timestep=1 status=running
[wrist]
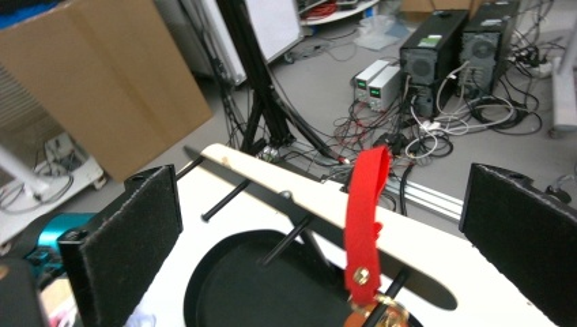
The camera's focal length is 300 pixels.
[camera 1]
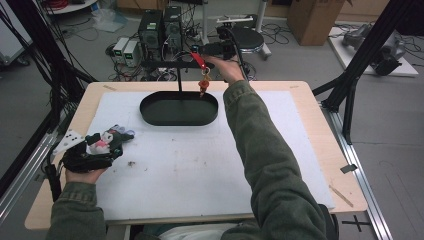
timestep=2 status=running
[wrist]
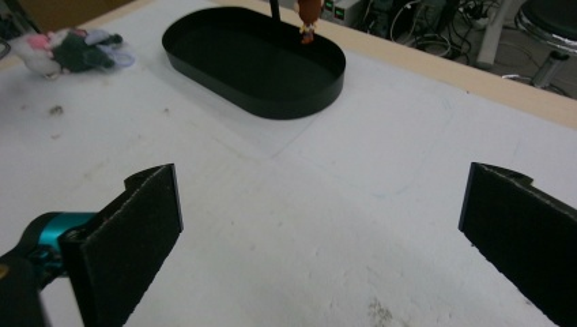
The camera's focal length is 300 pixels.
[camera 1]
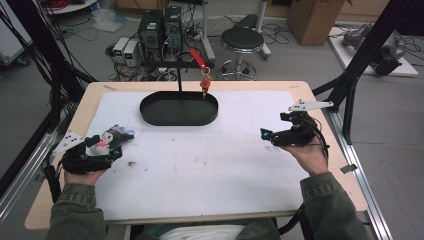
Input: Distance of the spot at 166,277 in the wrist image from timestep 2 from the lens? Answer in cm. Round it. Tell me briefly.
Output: Roughly 25cm.
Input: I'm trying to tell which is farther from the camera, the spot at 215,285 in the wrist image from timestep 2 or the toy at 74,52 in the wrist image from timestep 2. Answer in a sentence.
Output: The toy at 74,52 in the wrist image from timestep 2 lies farther out.
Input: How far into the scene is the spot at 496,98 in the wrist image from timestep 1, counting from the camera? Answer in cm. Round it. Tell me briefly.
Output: About 131cm.
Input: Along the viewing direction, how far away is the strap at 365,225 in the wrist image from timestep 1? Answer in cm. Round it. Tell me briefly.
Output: 15cm from the camera.
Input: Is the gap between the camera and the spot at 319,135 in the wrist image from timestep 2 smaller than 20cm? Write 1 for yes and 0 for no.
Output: 0
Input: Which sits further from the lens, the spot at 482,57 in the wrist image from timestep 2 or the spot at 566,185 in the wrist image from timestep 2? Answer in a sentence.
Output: It would be the spot at 482,57 in the wrist image from timestep 2.
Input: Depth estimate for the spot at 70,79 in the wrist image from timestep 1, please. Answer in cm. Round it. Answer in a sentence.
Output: The spot at 70,79 in the wrist image from timestep 1 sits about 142cm away.
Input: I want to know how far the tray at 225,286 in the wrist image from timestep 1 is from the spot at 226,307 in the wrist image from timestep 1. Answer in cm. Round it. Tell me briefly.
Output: About 3cm.
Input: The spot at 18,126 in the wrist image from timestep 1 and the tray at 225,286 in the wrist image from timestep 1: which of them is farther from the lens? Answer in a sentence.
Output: The spot at 18,126 in the wrist image from timestep 1 is the farther one.
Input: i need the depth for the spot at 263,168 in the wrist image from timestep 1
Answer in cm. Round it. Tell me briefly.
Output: Around 55cm.
